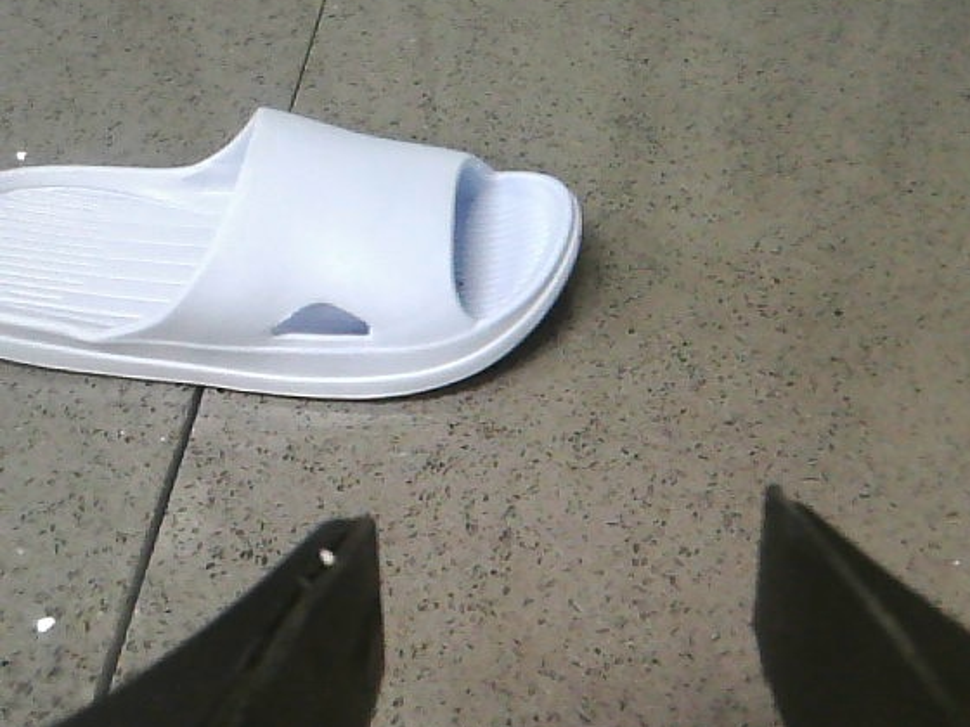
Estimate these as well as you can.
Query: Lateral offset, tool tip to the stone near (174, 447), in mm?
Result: left by 131 millimetres
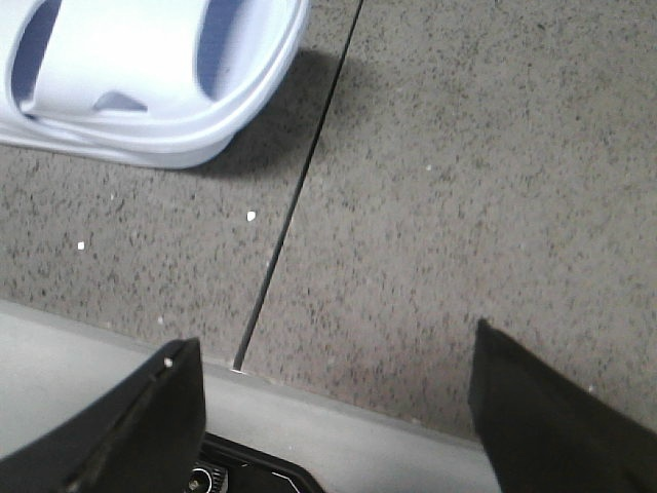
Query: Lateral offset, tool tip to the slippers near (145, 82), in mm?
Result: left by 93 millimetres
